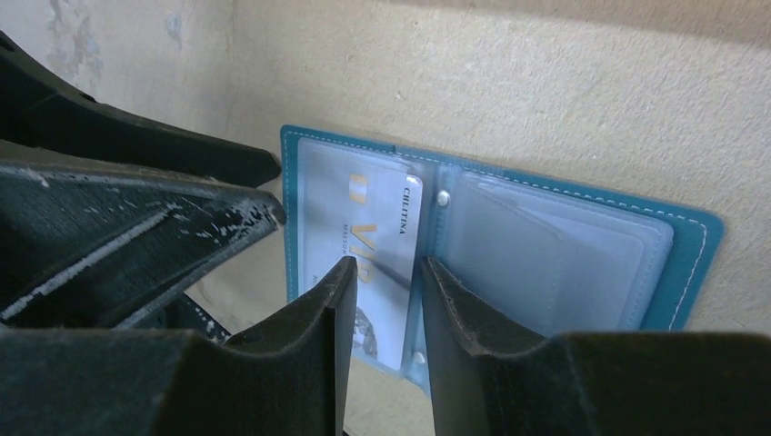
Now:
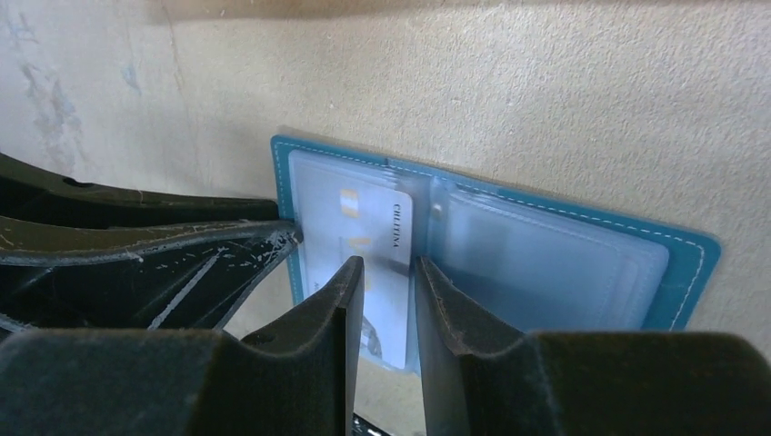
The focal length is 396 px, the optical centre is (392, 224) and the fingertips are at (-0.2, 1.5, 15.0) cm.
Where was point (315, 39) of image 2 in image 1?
[400, 24]
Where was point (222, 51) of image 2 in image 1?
[288, 18]
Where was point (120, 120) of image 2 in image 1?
[149, 71]
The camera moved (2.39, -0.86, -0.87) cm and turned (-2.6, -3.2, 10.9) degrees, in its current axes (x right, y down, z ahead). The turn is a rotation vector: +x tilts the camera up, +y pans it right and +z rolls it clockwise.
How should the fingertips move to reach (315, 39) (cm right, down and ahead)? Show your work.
Match in image 1: (400, 24)
Lens distortion: small
Corrected for the turn = (400, 24) rotated by (2.6, 3.2, -10.9) degrees = (382, 1)
Shift in x = 382 - 315 = 67 px
Pixels from centre = 382 - 392 = -10 px
Depth = (focal length · move right - pixels from centre · move ahead) / shift = (396 · 2.39 - (-10) · (-0.87)) / 67 = (946.44 - 8.7) / 67 = 937.74 / 67 = 14.0 cm
Right of the camera = (x - centre x) · depth / focal length = (315 - 392) · 14.0 / 396 = -2.7 cm
Down from the camera = (y - centre y) · depth / focal length = (39 - 224) · 14.0 / 396 = -6.5 cm
From the fingertips = (right, down, depth) - fingertips = (-2.7, -6.5, 14.0) - (-0.2, 1.5, 15.0) = (-2.5, -8.0, -1.0) cm
Would closing now pinch that exact spot? no
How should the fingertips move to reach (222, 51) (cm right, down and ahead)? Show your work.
Match in image 1: (288, 18)
Lens distortion: small
Corrected for the turn = (288, 18) rotated by (2.6, 3.2, -10.9) degrees = (270, 20)
Shift in x = 270 - 222 = 48 px
Pixels from centre = 270 - 392 = -122 px
Depth = (focal length · move right - pixels from centre · move ahead) / shift = (396 · 2.39 - (-122) · (-0.87)) / 48 = (946.44 - 106.14) / 48 = 840.3 / 48 = 17.5 cm
Right of the camera ≈ -7.6 cm
Down from the camera ≈ -7.8 cm
From the fingertips = (right, down, depth) - fingertips = (-7.6, -7.8, 17.5) - (-0.2, 1.5, 15.0) = (-7.4, -9.3, 2.5) cm
Would closing now pinch that exact spot? no
